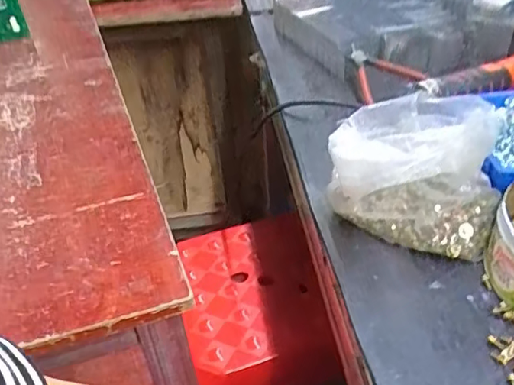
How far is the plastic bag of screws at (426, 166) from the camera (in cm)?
51.5
